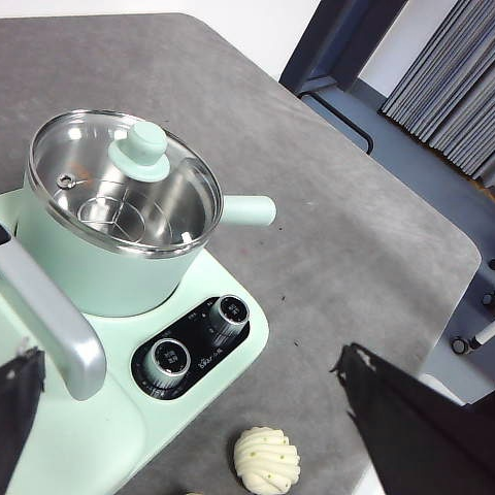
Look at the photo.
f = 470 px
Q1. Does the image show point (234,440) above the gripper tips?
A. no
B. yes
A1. A

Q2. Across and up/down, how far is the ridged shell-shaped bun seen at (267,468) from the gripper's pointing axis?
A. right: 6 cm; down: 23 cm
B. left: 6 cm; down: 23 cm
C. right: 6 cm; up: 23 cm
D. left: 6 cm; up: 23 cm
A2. A

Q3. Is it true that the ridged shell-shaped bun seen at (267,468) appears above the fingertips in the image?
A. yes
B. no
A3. B

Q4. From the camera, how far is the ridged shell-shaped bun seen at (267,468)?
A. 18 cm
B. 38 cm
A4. B

